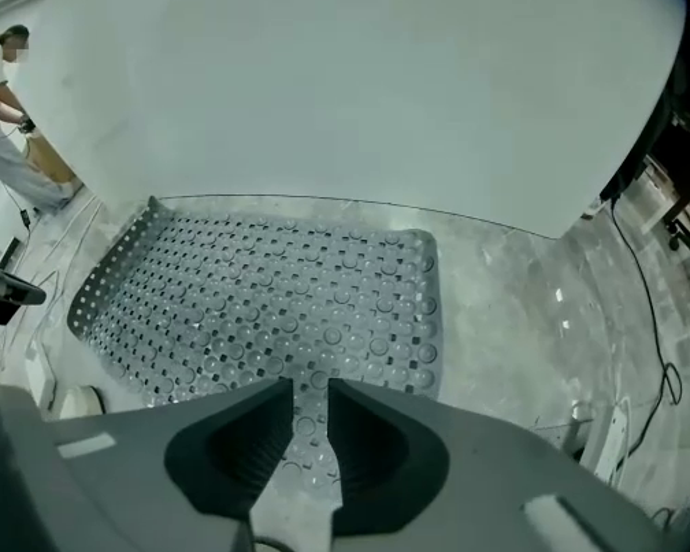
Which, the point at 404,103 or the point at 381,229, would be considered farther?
the point at 381,229

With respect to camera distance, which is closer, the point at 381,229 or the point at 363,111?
the point at 363,111

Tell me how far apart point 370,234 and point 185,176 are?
0.418 meters

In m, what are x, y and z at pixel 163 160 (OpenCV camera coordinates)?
(-0.380, -0.256, 0.307)

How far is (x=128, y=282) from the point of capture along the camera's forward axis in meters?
0.274

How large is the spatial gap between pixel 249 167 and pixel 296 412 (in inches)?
15.51

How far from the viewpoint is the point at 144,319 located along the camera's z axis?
24.1cm

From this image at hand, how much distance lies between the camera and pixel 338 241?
309 millimetres

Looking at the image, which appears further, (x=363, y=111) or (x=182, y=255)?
(x=182, y=255)

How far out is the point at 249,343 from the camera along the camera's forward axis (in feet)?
0.765

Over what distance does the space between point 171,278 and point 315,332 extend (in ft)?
0.890

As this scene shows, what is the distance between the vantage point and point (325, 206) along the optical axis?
356mm

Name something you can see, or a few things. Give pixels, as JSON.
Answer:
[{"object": "white bathtub wall", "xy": [358, 82]}]

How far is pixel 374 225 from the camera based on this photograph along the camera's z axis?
333mm

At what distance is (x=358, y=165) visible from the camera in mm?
303

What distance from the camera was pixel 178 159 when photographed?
30.8 centimetres

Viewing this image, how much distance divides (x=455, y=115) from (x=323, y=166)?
203 millimetres

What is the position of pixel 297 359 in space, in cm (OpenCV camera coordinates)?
(-5.3, 9.8, 22.5)
